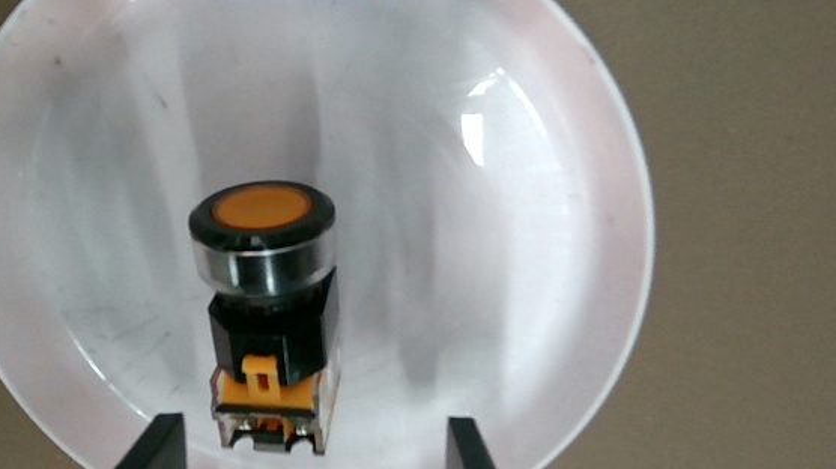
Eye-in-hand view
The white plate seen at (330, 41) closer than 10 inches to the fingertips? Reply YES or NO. YES
